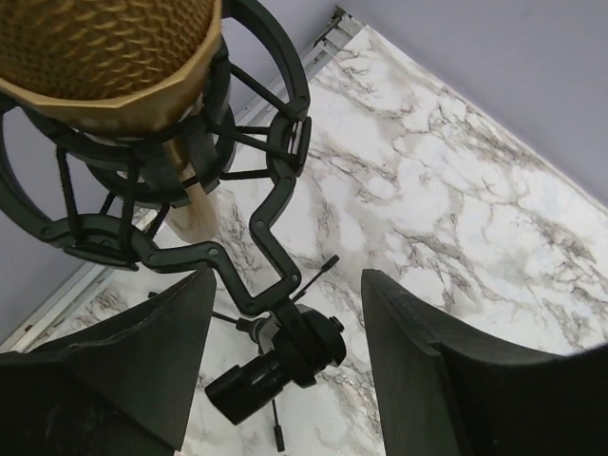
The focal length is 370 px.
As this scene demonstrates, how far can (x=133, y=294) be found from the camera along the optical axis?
0.38 meters

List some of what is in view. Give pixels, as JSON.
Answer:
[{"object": "gold microphone", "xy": [104, 47]}, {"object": "black shock mount", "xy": [275, 142]}]

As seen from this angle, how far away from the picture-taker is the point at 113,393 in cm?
7.0

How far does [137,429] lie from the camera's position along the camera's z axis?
80 millimetres

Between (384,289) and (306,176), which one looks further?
(306,176)

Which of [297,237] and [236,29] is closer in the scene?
[236,29]

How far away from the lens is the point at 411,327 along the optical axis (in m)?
0.09

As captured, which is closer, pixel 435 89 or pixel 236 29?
pixel 236 29

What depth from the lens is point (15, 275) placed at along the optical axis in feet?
1.03

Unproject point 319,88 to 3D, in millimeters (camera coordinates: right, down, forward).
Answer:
(17, -184, 475)

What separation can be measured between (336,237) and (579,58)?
12.71 inches

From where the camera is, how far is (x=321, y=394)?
0.38m

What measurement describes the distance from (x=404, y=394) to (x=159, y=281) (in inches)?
13.36

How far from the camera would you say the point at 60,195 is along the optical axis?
0.29 meters

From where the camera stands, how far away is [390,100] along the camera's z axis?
1.603 ft

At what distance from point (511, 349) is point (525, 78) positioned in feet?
1.59

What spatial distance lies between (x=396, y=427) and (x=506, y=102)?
1.659ft

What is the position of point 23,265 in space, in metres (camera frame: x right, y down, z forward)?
(-0.241, 0.028, 0.313)
